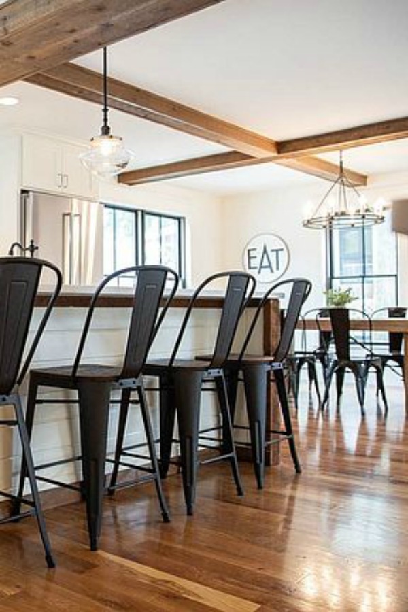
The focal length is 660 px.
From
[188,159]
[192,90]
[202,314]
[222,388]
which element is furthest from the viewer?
[188,159]

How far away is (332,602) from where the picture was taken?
187cm

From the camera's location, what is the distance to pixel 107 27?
2979mm

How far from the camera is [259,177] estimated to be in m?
7.81

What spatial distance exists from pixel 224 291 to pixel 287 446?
113 centimetres

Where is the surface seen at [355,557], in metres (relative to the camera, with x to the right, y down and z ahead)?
(0.51, 0.85, 2.21)

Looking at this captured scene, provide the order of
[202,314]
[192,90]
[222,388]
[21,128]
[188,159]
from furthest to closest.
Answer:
[188,159]
[21,128]
[192,90]
[202,314]
[222,388]

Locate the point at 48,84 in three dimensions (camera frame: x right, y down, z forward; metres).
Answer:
(-1.02, -1.45, 4.30)

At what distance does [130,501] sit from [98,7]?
6.98 ft

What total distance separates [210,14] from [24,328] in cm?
219

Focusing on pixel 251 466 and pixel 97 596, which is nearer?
pixel 97 596

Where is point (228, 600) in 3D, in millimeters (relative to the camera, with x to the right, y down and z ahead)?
(69, 844, 1886)

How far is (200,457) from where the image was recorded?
11.8 ft

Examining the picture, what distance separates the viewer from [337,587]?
6.48ft

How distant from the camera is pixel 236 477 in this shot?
117 inches

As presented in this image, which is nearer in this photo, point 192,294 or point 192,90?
point 192,294

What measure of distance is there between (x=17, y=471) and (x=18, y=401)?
1.87 feet

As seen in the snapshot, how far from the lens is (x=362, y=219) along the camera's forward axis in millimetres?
6105

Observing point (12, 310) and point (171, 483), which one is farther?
point (171, 483)

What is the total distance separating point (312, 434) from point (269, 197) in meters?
4.76

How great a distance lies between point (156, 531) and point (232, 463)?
0.60 meters

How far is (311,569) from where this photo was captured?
211 cm

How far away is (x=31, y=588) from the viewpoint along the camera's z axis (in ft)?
6.47
